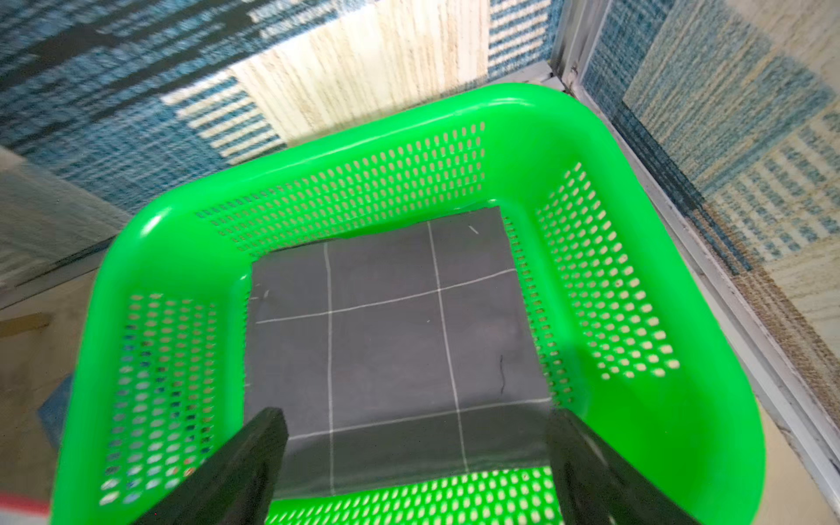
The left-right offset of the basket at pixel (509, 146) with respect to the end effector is 0.076 m to the right.
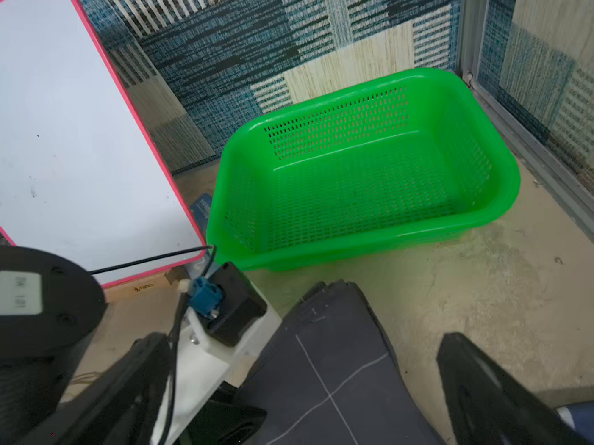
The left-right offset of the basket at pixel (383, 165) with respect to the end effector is 0.131 m to the right.
